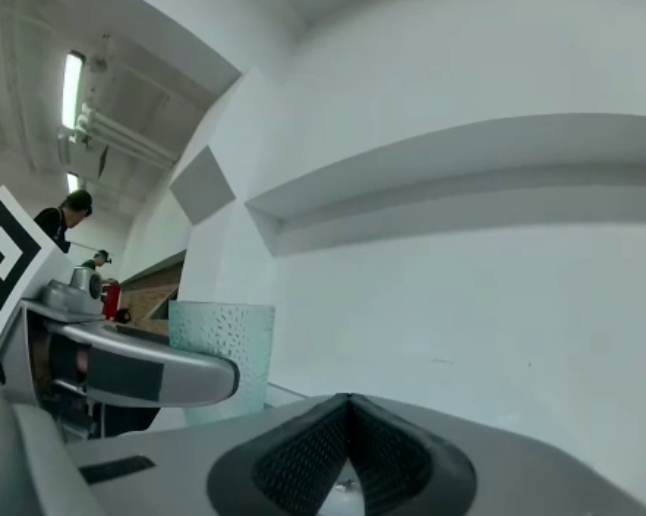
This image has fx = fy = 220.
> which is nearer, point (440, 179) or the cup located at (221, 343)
the cup located at (221, 343)
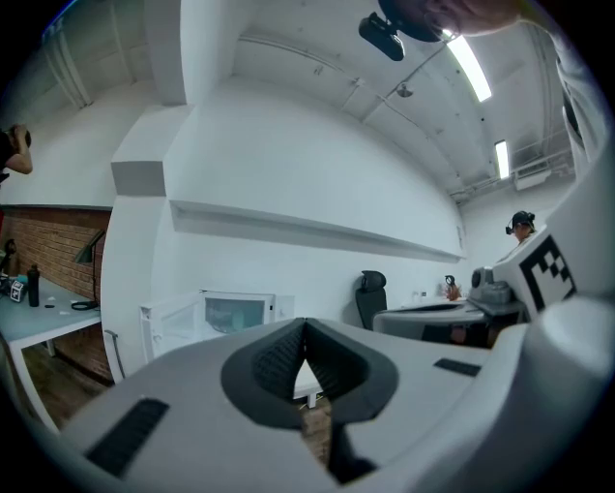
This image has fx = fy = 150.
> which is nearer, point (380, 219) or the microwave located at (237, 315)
the microwave located at (237, 315)
